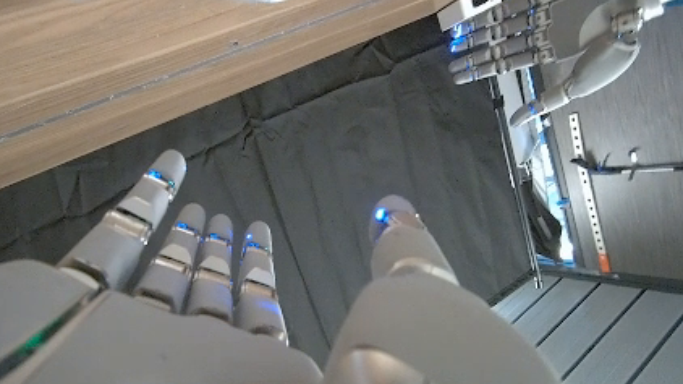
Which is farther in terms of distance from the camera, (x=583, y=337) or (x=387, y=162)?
(x=583, y=337)

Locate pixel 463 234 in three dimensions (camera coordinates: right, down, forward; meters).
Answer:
(0.360, 0.124, 1.173)

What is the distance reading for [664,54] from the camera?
1.638 m

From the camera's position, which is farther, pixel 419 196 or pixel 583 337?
pixel 583 337

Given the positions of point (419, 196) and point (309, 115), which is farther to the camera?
point (419, 196)

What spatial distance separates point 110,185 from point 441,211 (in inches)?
34.85

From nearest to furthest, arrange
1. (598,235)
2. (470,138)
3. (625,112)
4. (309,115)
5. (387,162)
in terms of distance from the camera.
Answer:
(309,115)
(387,162)
(470,138)
(625,112)
(598,235)

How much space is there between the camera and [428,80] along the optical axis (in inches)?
42.19

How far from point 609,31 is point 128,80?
20.83 inches

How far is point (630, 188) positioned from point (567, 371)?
82.4cm

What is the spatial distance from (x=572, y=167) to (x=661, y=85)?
493mm

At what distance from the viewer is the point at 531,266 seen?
1.310m

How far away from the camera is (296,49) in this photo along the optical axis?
60.0cm

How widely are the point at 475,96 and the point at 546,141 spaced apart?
1.183 metres

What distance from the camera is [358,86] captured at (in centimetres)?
95.5

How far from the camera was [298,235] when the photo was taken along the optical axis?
2.934ft

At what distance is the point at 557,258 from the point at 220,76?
7.809 feet

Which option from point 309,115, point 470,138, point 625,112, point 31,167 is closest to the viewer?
point 31,167

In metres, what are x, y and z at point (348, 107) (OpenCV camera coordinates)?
(0.010, -0.193, 0.946)

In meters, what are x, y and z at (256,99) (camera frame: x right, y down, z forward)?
(-0.197, -0.193, 0.814)

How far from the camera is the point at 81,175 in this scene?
2.015ft

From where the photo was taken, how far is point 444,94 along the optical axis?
110.4 centimetres

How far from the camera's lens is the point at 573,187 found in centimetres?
211.9
